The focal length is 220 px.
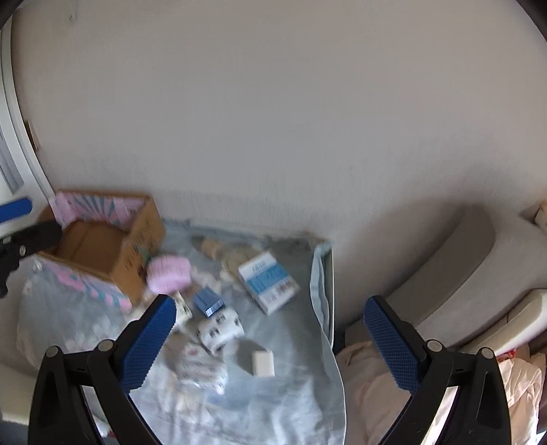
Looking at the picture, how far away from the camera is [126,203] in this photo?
36.2cm

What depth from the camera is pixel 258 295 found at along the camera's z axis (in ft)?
1.07

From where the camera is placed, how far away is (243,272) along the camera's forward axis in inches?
13.84

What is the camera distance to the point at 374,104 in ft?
0.73

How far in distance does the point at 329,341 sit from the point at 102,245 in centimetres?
47.6

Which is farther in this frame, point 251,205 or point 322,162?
point 251,205

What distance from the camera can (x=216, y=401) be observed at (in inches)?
9.04

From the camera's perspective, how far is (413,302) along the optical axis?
35.8 centimetres

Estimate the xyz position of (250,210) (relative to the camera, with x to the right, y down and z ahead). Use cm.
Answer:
(-3.8, -2.0, 37.6)

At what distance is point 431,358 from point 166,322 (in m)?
0.11

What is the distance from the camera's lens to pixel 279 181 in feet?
1.07

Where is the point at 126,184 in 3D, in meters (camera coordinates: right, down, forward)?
(-0.280, -0.077, 0.358)

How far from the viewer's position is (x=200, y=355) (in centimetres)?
25.0

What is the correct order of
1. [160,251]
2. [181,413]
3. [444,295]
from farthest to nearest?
[160,251] > [444,295] > [181,413]

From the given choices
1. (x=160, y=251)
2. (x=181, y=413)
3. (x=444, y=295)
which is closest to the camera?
(x=181, y=413)

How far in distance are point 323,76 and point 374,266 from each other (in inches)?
14.93

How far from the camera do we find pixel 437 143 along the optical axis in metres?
0.23

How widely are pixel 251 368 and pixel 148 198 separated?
32.9 centimetres

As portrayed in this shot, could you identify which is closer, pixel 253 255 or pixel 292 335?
pixel 292 335

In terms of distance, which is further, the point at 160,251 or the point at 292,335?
the point at 160,251

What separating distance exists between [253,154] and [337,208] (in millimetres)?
154

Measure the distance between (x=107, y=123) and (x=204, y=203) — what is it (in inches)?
9.04

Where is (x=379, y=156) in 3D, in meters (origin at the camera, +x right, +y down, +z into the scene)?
(0.143, -0.090, 0.270)
